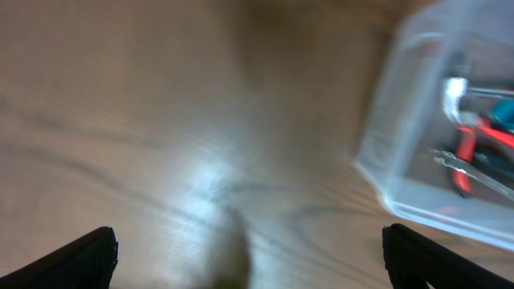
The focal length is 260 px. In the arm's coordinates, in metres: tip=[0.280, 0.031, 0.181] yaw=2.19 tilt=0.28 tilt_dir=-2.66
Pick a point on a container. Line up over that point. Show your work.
Container: pixel (461, 26)
Going straight down, the gripper lands at: (251, 143)
Offset right in the picture ≈ 0.213 m
Offset up in the picture ≈ 0.125 m
Picture right, in the arm's axes = (cos(yaw), sin(yaw)) = (cos(2.19), sin(2.19)) = (-0.580, 0.814)
Picture up, in the arm's axes = (-sin(yaw), cos(yaw)) = (-0.814, -0.580)
Move = offset right · picture right + offset up · picture up = 0.213 · (-0.580, 0.814) + 0.125 · (-0.814, -0.580) = (-0.225, 0.101) m
Goal = tip + move = (0.280, 0.031) + (-0.225, 0.101) = (0.055, 0.132) m
Distance to move = √((-0.225)² + 0.101²) = 0.247 m
Lined up before moving (within 0.02 m)? 0.247 ≥ 0.02, so no
